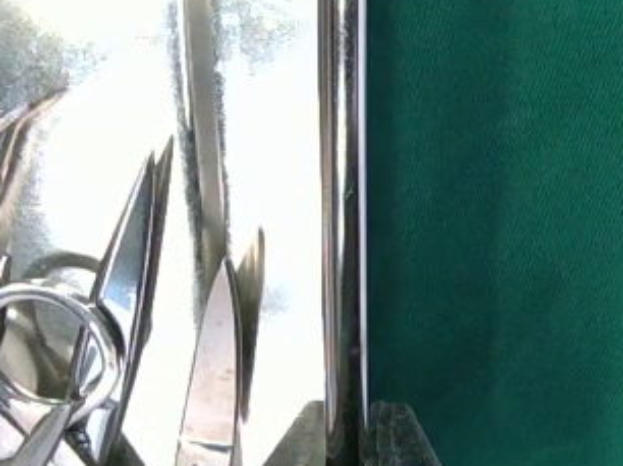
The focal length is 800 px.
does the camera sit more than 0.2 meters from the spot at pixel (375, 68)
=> No
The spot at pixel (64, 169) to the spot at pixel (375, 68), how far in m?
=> 0.062 meters
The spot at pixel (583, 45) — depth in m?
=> 0.135 meters
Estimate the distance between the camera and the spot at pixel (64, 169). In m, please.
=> 0.157 meters
